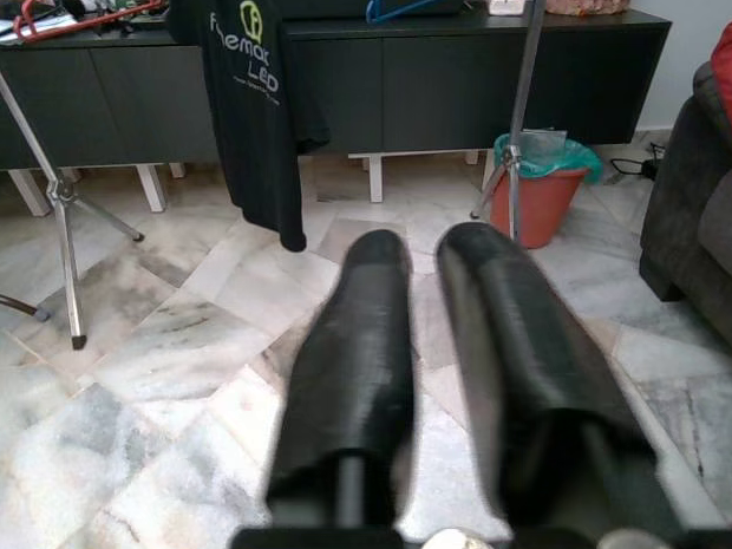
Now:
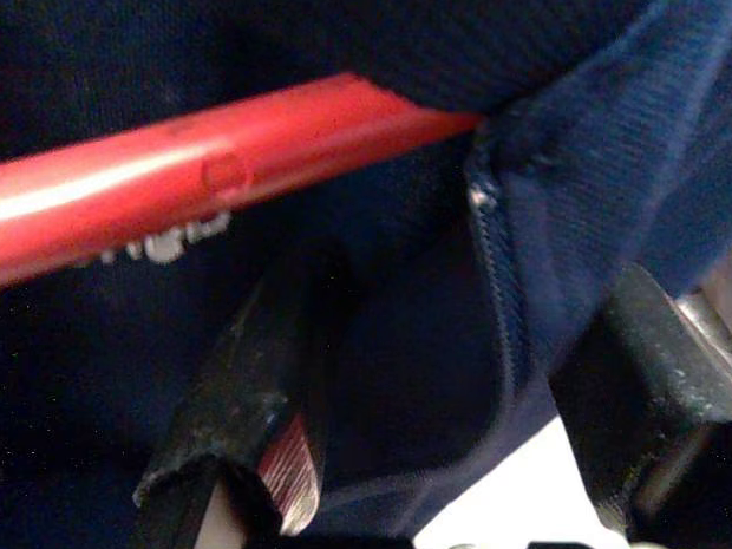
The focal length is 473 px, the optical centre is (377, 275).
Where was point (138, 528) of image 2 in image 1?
on the gripper
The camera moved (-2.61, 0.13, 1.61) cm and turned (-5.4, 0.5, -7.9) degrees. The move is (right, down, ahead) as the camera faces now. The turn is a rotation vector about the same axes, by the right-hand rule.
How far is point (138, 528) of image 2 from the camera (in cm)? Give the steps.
Same point in image 1: it moves with the camera, so can't triangulate
Depth ≈ 5.3 cm
